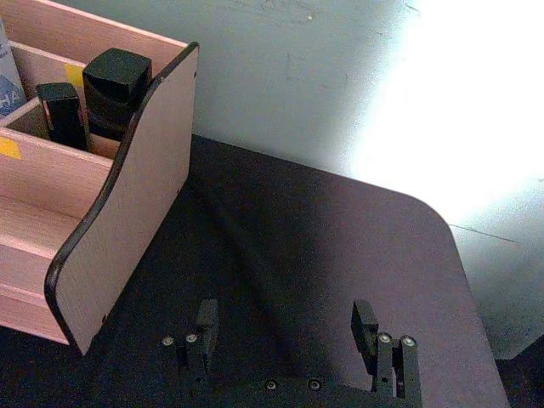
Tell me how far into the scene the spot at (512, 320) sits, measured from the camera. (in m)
0.633
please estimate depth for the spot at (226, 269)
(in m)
0.283
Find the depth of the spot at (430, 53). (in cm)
32.4
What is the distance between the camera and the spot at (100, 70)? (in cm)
18.1
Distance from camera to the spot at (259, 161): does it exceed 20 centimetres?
yes
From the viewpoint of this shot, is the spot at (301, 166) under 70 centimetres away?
yes
